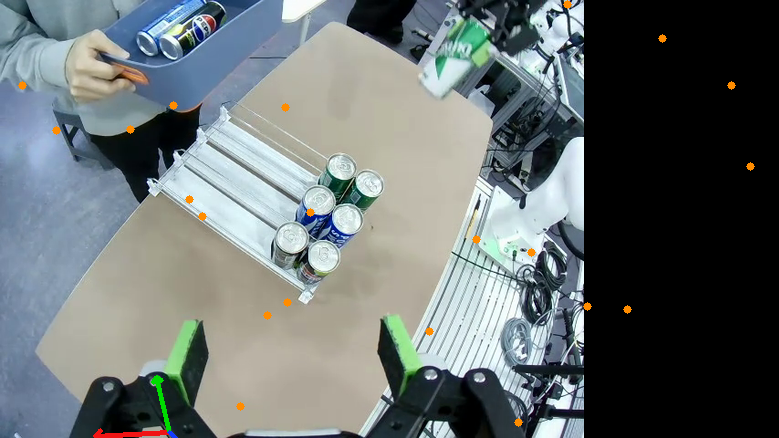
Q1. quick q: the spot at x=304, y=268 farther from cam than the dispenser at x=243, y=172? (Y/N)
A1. N

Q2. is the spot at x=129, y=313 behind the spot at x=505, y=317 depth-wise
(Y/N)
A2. N

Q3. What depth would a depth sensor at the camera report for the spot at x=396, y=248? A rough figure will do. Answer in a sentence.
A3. From the lens, the spot at x=396, y=248 is about 66 cm away.

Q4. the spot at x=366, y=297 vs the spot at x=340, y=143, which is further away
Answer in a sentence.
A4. Between the spot at x=366, y=297 and the spot at x=340, y=143, the more distant from the lens is the spot at x=340, y=143.

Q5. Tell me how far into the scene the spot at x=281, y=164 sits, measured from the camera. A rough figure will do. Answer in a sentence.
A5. From the viewpoint of this photo, the spot at x=281, y=164 is 68 cm away.

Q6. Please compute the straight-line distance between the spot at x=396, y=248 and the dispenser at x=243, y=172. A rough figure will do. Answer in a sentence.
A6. The actual distance between the spot at x=396, y=248 and the dispenser at x=243, y=172 is close to 35 cm.

